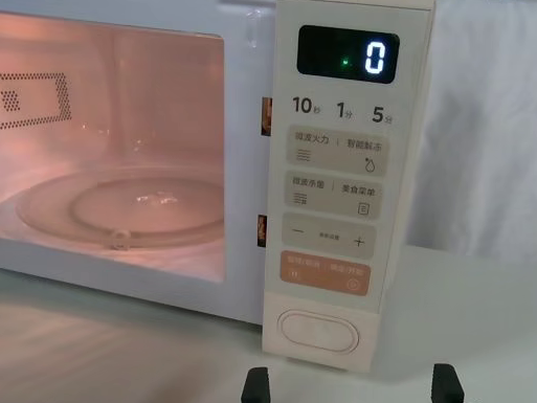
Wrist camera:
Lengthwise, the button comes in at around 5.7 cm.
